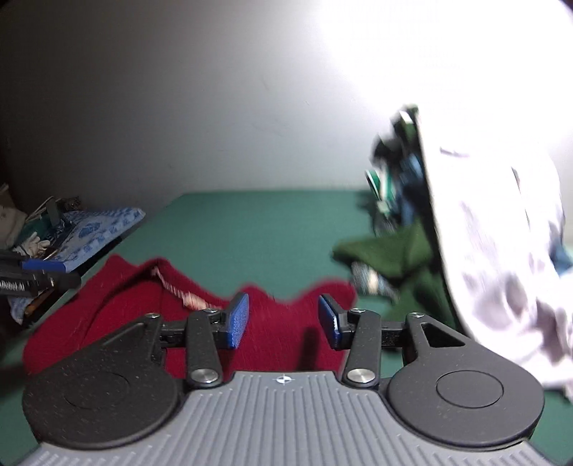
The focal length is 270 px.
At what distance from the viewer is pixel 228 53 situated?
1.454ft

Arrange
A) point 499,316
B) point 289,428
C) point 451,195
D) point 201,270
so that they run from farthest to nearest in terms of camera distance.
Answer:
point 201,270 > point 451,195 > point 499,316 > point 289,428

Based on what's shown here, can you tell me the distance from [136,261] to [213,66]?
41.5cm

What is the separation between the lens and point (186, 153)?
599 millimetres

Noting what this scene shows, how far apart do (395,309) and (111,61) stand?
84.8cm

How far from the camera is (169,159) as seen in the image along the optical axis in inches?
24.47

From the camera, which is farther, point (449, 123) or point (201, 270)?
point (201, 270)

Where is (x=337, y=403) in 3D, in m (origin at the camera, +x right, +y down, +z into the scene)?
(0.011, 0.036, 0.048)

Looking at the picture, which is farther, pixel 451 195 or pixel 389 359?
pixel 451 195

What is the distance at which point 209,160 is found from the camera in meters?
0.59

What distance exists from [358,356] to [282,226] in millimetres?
367

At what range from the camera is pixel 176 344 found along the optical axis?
0.09 metres

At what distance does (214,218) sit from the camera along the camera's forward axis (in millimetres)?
492

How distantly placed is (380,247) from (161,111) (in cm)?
58.3

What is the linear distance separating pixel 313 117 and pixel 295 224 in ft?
0.71

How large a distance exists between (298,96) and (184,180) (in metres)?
0.36

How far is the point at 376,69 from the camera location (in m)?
0.39

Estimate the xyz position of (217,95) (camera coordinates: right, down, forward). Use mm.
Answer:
(-146, -296, 500)

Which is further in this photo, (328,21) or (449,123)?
(328,21)

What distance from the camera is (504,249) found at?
0.18 meters

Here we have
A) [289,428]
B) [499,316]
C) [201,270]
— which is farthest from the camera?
[201,270]

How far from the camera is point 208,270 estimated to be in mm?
354

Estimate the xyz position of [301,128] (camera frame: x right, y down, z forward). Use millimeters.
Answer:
(30, -207, 493)
